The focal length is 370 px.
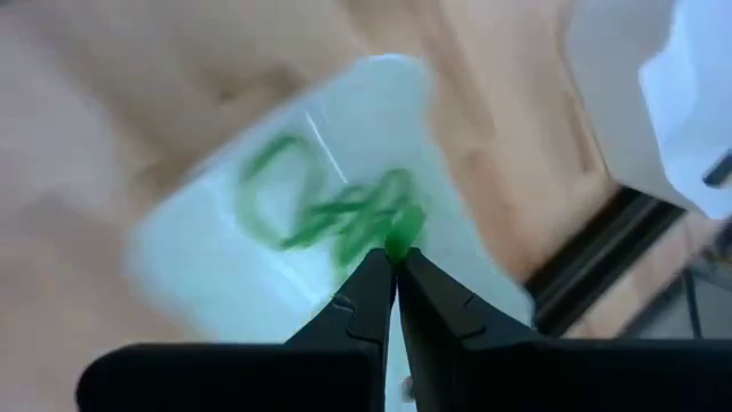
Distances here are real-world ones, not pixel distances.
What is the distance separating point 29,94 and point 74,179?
4.2 cm

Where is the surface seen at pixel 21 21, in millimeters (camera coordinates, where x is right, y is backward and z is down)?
(-151, -163, -81)

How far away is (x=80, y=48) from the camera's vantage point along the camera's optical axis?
174mm

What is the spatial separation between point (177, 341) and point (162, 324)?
0.016 metres

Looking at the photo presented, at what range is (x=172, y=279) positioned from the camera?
22.2cm

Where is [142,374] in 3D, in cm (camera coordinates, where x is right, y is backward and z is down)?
(-2.0, -3.4, 1.5)

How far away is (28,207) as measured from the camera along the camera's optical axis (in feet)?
0.605

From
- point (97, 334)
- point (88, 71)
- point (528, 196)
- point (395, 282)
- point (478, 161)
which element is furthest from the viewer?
point (528, 196)

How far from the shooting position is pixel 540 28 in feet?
0.887

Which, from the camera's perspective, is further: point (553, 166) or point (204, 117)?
point (553, 166)

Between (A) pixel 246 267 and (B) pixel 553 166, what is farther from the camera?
(B) pixel 553 166

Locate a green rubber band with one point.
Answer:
(400, 244)

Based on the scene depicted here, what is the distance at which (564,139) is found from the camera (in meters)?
0.313

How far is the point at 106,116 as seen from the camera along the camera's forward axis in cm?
18.6

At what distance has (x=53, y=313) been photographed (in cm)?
20.3

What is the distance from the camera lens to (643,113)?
261mm

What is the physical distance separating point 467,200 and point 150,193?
0.218m

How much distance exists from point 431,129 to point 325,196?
0.089m
